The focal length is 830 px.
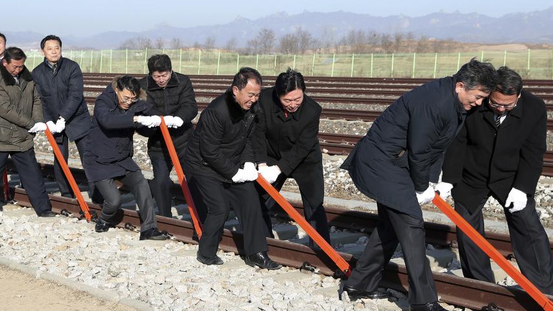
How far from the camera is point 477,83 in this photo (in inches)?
198

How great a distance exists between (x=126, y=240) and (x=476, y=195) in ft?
11.9

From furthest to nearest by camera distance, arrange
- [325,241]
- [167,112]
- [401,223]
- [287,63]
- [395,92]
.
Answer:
[287,63]
[395,92]
[167,112]
[325,241]
[401,223]

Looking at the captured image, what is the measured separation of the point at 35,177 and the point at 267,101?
3.65m

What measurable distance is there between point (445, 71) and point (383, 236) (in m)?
38.9

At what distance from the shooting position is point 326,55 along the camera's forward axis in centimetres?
6242

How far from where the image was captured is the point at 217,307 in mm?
5991

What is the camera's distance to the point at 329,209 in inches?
344

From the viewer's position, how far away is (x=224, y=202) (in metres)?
7.08

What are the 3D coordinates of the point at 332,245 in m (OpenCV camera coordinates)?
(0.54, 0.87, 8.00)

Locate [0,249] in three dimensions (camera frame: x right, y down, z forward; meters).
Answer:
(-2.62, 0.89, 7.80)

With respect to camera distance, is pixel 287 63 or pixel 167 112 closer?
pixel 167 112

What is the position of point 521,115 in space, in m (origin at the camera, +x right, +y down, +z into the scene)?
(1.69, -0.28, 5.74)

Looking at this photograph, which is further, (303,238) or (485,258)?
(303,238)

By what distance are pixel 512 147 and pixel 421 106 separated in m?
1.02

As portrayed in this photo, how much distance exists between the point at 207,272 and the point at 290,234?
1.72 m

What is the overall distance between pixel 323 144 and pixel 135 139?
3534 mm

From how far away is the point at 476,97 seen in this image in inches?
200

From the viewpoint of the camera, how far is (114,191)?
8202mm

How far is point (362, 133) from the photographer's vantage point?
1566 centimetres

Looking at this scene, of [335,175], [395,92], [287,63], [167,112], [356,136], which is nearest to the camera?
[167,112]

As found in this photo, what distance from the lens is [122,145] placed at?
8.08 meters
